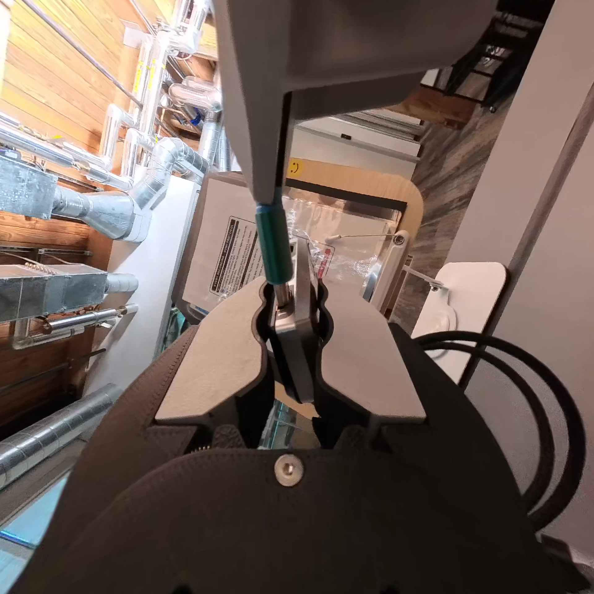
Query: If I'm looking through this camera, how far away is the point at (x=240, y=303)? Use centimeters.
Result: Depth: 10.5 centimeters.
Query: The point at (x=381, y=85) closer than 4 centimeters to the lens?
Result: No
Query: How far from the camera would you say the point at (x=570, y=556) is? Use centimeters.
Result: The point at (x=570, y=556) sits about 15.7 centimeters away.
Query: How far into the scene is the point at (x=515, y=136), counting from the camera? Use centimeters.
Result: Its depth is about 37.0 centimeters.
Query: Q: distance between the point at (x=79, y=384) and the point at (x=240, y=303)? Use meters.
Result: I get 4.049 meters.
